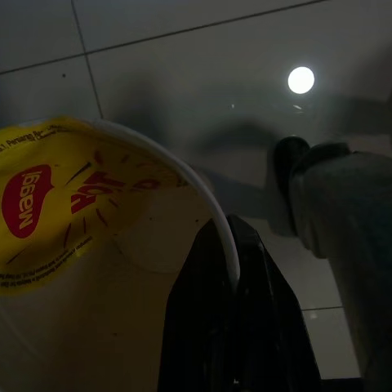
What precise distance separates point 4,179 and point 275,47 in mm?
574

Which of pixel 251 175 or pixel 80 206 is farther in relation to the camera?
pixel 251 175

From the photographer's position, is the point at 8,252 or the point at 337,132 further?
the point at 337,132

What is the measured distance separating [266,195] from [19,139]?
59.0 centimetres

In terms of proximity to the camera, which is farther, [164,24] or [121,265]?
[164,24]

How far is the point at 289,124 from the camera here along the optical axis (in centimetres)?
59.8

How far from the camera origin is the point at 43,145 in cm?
8.2

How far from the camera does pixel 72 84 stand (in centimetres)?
63.3

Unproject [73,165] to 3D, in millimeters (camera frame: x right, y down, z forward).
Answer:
(-36, -9, 98)

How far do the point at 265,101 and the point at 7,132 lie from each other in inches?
22.33

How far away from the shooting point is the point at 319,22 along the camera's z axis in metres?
0.549

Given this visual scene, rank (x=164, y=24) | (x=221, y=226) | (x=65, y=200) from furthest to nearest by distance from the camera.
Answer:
(x=164, y=24) > (x=65, y=200) > (x=221, y=226)

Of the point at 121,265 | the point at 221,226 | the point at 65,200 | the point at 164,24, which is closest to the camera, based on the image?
the point at 221,226

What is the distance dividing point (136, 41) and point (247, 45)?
0.648 feet

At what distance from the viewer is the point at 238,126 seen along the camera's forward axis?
24.04 inches

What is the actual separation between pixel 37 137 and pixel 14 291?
4.7 centimetres

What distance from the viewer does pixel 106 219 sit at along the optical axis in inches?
4.93

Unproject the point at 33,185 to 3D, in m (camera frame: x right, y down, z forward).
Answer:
(-0.046, -0.003, 0.095)

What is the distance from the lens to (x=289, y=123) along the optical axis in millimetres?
597

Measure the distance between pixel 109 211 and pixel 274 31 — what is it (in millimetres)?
548

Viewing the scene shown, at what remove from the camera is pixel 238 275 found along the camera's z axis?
72mm

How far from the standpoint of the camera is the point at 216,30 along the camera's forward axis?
22.49 inches

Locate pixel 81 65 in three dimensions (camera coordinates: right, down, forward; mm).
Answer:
(-212, -243, 620)
